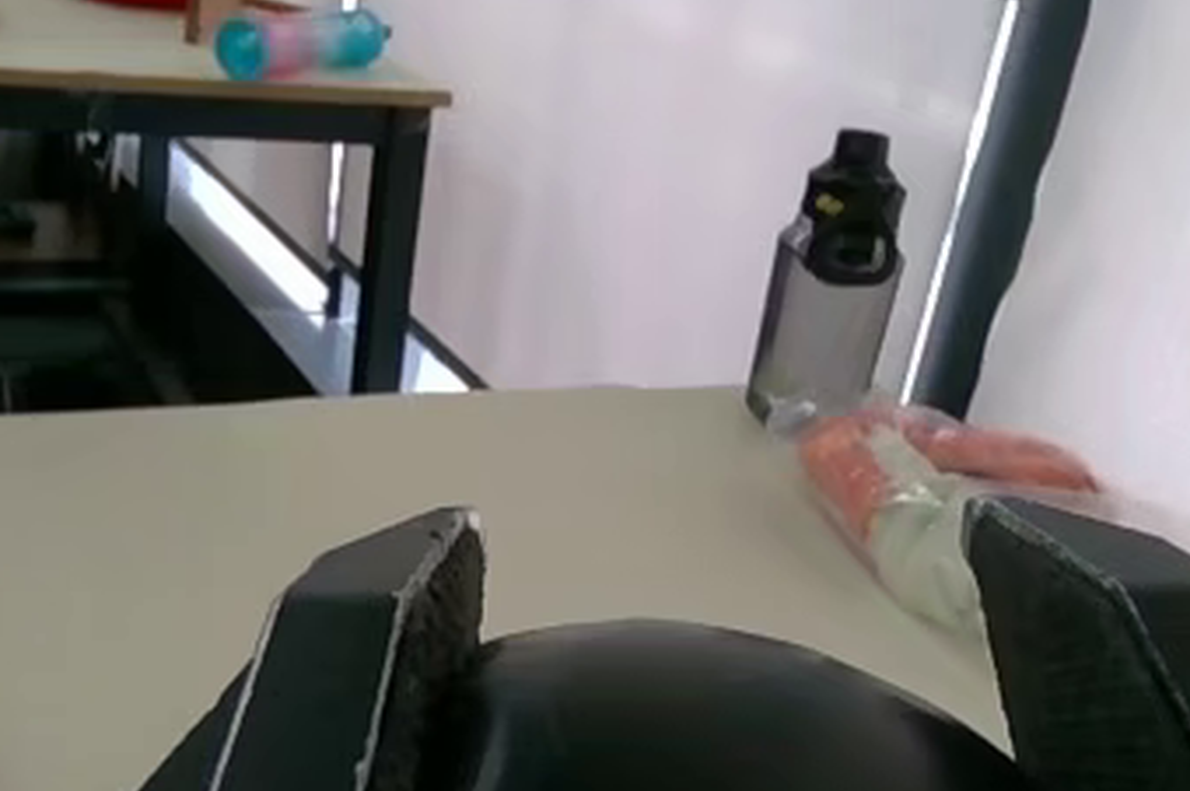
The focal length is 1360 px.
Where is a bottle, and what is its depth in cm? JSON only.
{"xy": [838, 271], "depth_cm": 92.5}
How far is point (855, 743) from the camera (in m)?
0.077
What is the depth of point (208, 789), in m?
0.065
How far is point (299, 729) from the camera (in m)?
0.068
